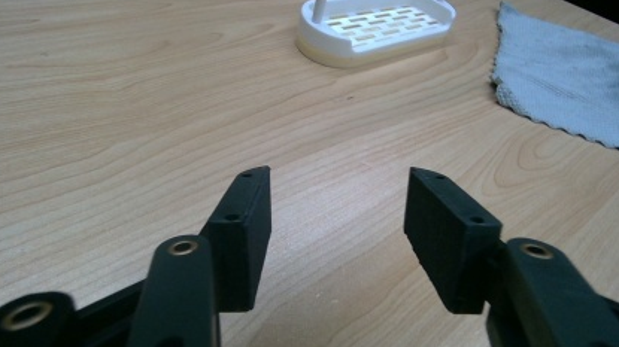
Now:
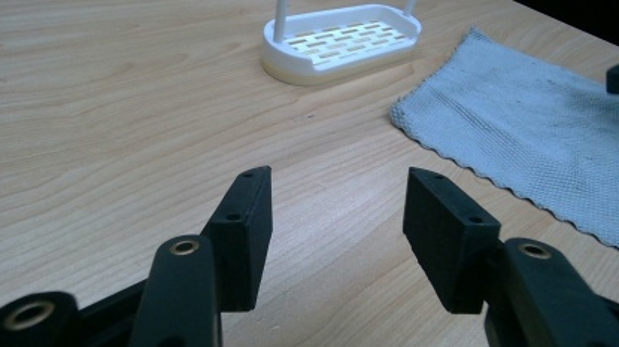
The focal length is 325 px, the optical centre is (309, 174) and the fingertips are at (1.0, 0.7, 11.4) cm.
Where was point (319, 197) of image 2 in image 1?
[366, 176]
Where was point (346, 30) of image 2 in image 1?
[380, 14]
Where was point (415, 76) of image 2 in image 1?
[450, 61]
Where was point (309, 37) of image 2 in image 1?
[344, 20]
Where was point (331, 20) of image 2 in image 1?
[365, 3]
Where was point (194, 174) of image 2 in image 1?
[240, 151]
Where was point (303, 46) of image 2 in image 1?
[339, 29]
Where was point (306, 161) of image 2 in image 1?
[350, 141]
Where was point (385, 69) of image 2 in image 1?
[418, 54]
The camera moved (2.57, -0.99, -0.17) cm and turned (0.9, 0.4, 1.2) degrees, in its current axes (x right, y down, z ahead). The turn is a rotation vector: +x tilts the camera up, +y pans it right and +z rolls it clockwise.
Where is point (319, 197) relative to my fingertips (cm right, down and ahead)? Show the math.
In image 1: (366, 176)
Lens distortion: small
Corrected for the turn = (366, 176) rotated by (-0.9, -0.4, -1.2) degrees = (364, 180)
Parallax in x = 364 - 319 = 45 px
Pixels from centre = 364 - 309 = 55 px
Depth = (focal length · move right - pixels from centre · move ahead) / parallax = (325 · 2.57 - 55 · (-0.17)) / 45 = (835.25 - (-9.35)) / 45 = 844.6 / 45 = 18.8 cm
Right of the camera = (x - centre x) · depth / focal length = (319 - 309) · 18.8 / 325 = 0.6 cm
Down from the camera = (y - centre y) · depth / focal length = (197 - 174) · 18.8 / 325 = 1.3 cm
Offset = (right, down, depth) - fingertips = (0.6, 1.3, 18.8) - (1.0, 0.7, 11.4) = (-0.4, 0.6, 7.4) cm
Would the fingertips close on that exact spot? no
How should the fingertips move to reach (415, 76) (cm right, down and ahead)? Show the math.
In image 1: (450, 61)
Lens distortion: small
Corrected for the turn = (450, 61) rotated by (-0.9, -0.4, -1.2) degrees = (444, 64)
Parallax in x = 444 - 415 = 29 px
Pixels from centre = 444 - 309 = 135 px
Depth = (focal length · move right - pixels from centre · move ahead) / parallax = (325 · 2.57 - 135 · (-0.17)) / 29 = (835.25 - (-22.95)) / 29 = 858.2 / 29 = 29.6 cm
Right of the camera = (x - centre x) · depth / focal length = (415 - 309) · 29.6 / 325 = 9.7 cm
Down from the camera = (y - centre y) · depth / focal length = (76 - 174) · 29.6 / 325 = -8.9 cm
Offset = (right, down, depth) - fingertips = (9.7, -8.9, 29.6) - (1.0, 0.7, 11.4) = (8.7, -9.6, 18.2) cm
Would the fingertips close on that exact spot? no
